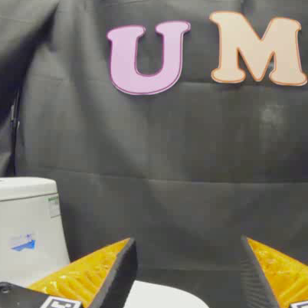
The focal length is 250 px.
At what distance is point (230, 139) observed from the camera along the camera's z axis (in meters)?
0.784

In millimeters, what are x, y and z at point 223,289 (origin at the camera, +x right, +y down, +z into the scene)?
(226, 568, 762)

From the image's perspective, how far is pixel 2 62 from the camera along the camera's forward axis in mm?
728

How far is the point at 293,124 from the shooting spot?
2.411ft

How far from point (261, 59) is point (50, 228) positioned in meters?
0.906

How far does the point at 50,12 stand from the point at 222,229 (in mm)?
1209

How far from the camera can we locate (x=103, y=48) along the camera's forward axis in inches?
34.08

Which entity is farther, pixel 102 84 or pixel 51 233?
pixel 102 84

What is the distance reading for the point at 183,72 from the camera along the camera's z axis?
2.626 ft

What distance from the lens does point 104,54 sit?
0.866 meters

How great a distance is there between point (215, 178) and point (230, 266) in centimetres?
37.9

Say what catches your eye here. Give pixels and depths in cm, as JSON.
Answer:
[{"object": "toilet", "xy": [8, 234], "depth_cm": 48.9}]

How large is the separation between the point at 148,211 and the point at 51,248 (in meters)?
0.358

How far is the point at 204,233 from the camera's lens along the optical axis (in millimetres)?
803

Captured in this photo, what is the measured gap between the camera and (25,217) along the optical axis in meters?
0.558

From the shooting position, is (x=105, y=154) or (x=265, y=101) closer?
(x=265, y=101)

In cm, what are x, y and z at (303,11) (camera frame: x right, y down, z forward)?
(55.5, -64.2, 69.6)
